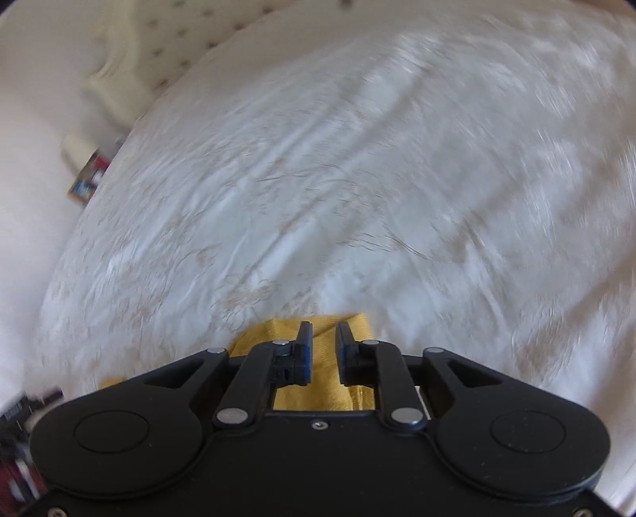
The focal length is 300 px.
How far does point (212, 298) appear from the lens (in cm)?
27.8

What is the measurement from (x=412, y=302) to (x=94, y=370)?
1.466 feet

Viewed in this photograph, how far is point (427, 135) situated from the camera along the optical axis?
260 millimetres

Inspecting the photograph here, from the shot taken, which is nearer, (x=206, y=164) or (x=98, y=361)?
(x=98, y=361)

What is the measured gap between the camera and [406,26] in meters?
0.449

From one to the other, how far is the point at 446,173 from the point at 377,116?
0.458 feet

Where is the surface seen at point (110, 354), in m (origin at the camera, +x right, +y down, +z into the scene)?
(-0.297, 0.129, 0.325)

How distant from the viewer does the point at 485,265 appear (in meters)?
0.174

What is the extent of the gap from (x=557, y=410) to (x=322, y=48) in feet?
2.486

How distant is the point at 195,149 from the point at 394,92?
0.431 m

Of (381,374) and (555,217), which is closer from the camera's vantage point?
(381,374)

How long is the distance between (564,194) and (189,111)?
3.286ft

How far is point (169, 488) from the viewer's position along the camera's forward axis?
34 mm

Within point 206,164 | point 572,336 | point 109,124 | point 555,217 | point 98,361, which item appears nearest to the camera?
point 572,336

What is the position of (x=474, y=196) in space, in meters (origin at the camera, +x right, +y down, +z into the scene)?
(0.117, -0.051, 0.202)

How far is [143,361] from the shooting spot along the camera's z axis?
11.19 inches

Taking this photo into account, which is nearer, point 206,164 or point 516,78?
point 516,78

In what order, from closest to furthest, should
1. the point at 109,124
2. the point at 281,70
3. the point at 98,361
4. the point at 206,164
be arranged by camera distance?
the point at 98,361 < the point at 206,164 < the point at 281,70 < the point at 109,124

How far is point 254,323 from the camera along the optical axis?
238mm

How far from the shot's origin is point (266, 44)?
2.550 ft

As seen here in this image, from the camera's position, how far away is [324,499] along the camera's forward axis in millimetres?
36

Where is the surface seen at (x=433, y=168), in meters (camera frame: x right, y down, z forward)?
(0.096, -0.081, 0.235)

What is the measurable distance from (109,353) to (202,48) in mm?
1323
